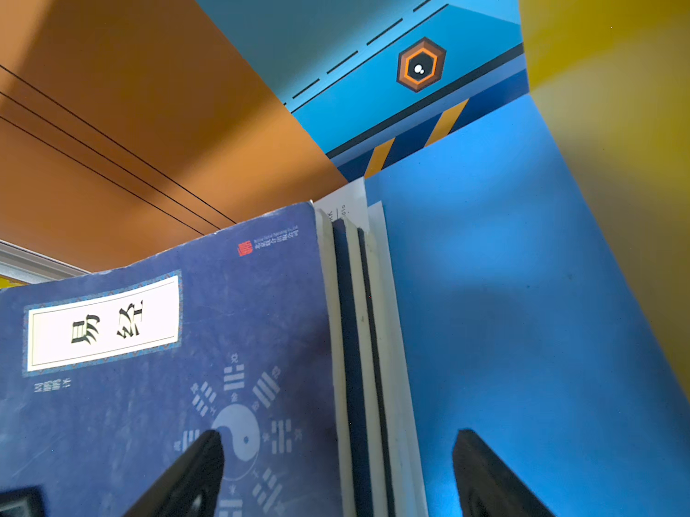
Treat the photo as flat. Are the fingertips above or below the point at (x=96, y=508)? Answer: above
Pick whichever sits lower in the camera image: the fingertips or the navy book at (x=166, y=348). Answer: the fingertips
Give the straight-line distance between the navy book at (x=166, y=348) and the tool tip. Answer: 4.0 in
